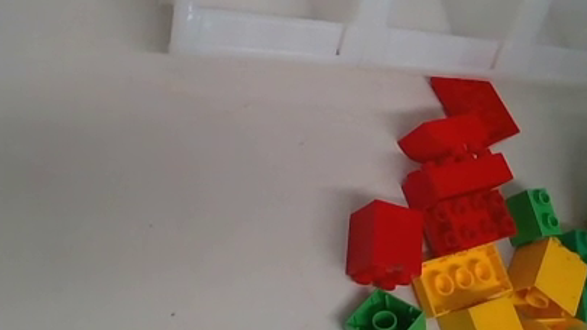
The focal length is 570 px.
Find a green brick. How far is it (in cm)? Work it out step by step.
Pixel: (529, 206)
Opposite edges: (523, 191), (537, 238)
Span in the image = √((537 − 523)² + (238 − 191)²) = 49 px
Physical span ≈ 3.1 cm
Distance = focal length × physical span ÷ span in the image = 570 × 3.1 ÷ 49 = 36.1 cm
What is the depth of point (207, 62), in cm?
35.8
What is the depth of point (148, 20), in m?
0.36
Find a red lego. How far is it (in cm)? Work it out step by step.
Pixel: (384, 230)
Opposite edges: (382, 288), (386, 203)
Span in the image = √((386 − 382)² + (288 − 203)²) = 85 px
Physical span ≈ 4.9 cm
Distance = focal length × physical span ÷ span in the image = 570 × 4.9 ÷ 85 = 32.9 cm
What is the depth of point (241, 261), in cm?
31.4
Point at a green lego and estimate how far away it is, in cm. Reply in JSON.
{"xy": [384, 329], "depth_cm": 30.1}
